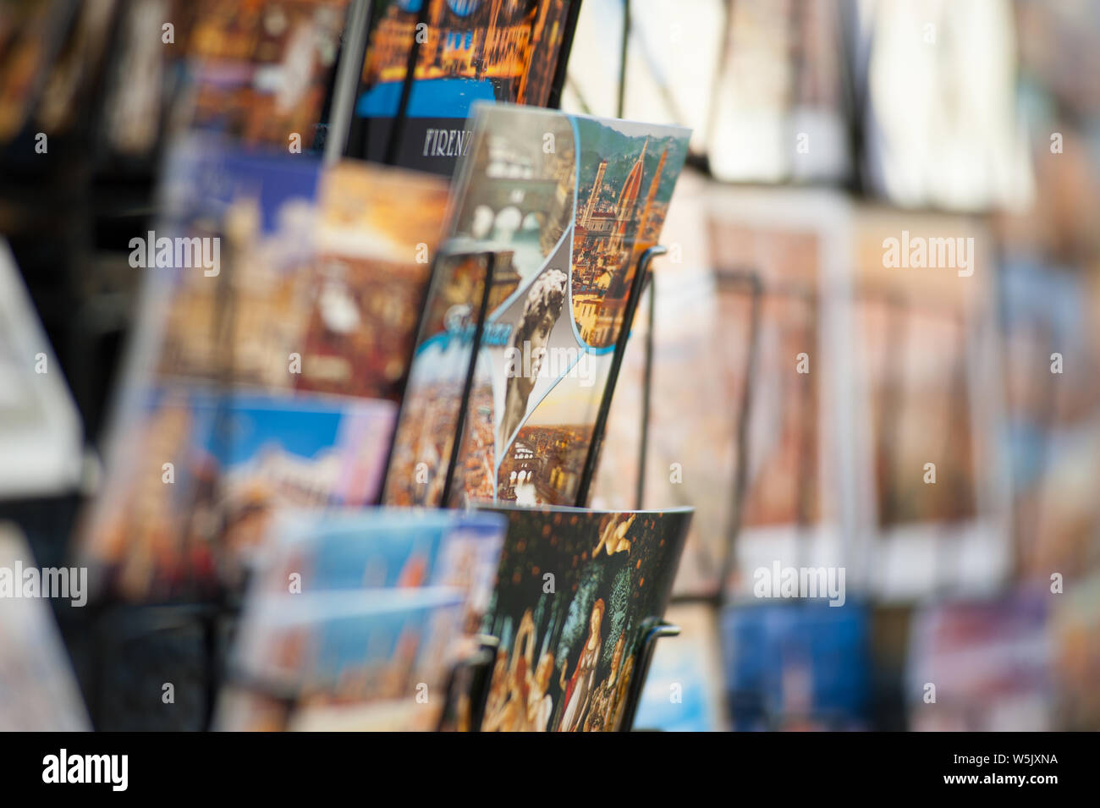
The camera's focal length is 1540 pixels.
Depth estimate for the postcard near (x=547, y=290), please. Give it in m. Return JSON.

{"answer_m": 0.527}

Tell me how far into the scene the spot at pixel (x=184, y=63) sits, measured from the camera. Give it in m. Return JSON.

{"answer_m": 0.588}

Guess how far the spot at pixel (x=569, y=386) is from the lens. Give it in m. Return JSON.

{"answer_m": 0.539}

